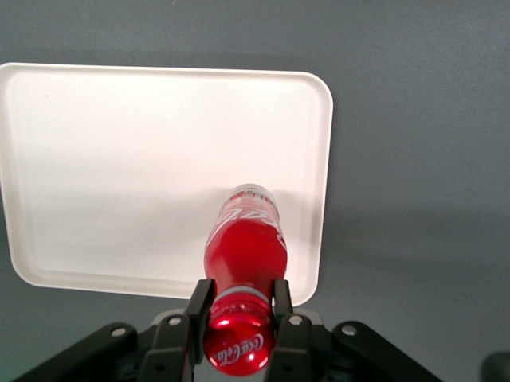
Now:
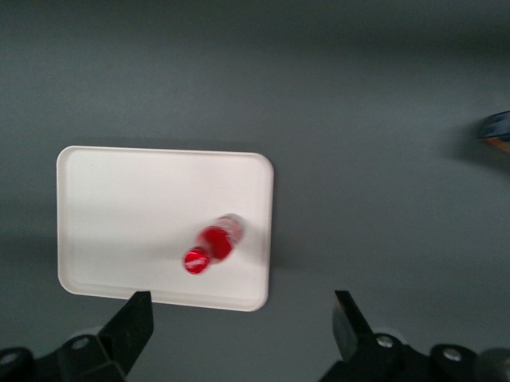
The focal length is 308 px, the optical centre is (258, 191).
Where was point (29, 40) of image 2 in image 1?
out of view
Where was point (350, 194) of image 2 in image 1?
[446, 138]
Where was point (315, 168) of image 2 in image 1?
[396, 97]
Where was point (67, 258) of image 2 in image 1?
[23, 236]
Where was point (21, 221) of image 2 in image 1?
out of view
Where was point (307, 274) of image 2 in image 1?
[373, 255]
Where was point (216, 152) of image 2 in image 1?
[242, 72]
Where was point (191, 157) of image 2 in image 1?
[203, 81]
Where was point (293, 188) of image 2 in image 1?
[361, 128]
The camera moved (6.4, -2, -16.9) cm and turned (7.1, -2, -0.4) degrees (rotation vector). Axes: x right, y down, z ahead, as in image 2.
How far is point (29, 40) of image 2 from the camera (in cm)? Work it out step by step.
Match in image 1: out of view, so can't triangulate
Estimated depth ≈ 51.4 cm
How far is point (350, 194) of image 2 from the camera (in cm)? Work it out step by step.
Match in image 1: (446, 138)
Lens distortion: small
With the camera's turn undone = (446, 138) rotated by (-7.1, 2, 0.4) degrees = (459, 177)
Parallax in x = 459 − 350 = 109 px
Pixels from centre = 459 − 258 = 201 px
Depth = (focal length × move right − pixels from centre × move ahead) / parallax = (308 × 6.4 − 201 × (-16.9)) / 109 = (1971.2 − (-3396.9)) / 109 = 5368.1 / 109 = 49.2 cm
